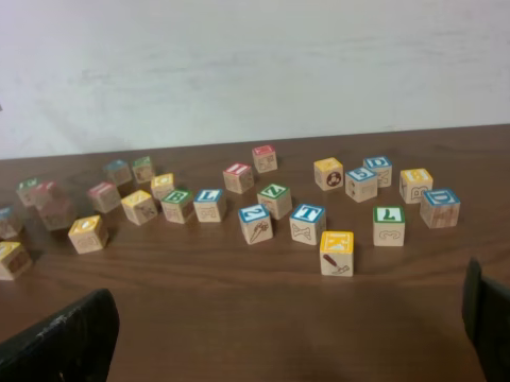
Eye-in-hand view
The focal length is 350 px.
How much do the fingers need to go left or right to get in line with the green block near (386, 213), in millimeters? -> right: 104
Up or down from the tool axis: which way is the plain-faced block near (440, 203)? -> down
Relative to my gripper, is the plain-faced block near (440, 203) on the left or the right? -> right
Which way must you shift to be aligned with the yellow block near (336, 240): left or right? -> right
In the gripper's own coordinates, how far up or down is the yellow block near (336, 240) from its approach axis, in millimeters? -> down: 107
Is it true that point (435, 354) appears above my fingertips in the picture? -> No.
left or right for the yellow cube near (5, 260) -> left
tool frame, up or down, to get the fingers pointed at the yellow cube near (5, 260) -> down
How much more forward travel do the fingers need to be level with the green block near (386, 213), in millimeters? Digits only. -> 237
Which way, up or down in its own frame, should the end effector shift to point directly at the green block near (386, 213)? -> down
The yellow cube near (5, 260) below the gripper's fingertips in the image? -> No.
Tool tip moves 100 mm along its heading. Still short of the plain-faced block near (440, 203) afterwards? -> Yes.
